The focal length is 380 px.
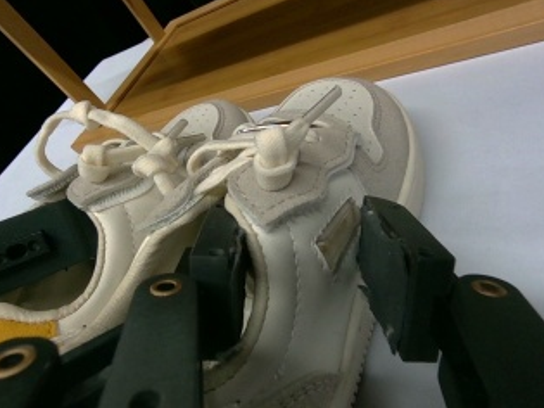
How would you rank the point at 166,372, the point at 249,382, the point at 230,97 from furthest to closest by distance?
1. the point at 230,97
2. the point at 249,382
3. the point at 166,372

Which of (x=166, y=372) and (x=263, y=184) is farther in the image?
(x=263, y=184)

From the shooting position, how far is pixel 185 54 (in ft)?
1.23

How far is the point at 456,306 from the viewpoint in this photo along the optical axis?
2.50 inches

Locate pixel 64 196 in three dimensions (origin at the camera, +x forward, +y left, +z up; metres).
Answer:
(0.150, 0.083, 0.003)

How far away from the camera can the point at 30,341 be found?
5.8 centimetres

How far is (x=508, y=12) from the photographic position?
174 millimetres

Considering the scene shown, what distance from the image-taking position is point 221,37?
35.6 cm

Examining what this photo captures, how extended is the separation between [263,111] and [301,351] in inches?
7.24

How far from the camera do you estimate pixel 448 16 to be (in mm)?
204

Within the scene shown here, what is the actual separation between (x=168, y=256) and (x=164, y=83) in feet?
0.93

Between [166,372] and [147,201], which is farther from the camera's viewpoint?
[147,201]

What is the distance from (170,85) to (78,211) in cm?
24.4

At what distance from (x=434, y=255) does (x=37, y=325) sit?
0.313 ft

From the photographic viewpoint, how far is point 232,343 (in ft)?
0.24

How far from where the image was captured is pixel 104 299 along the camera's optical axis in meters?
0.10

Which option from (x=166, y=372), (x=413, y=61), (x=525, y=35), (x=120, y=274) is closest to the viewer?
(x=166, y=372)

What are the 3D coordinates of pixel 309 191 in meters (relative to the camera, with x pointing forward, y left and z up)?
(0.091, -0.009, 0.003)

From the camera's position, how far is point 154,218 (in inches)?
3.91

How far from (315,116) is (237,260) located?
2.40 inches

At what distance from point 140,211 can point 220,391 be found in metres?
0.06

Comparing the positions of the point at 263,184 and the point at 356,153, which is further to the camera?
the point at 356,153

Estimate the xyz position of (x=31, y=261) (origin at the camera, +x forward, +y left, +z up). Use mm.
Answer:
(110, 71, -17)
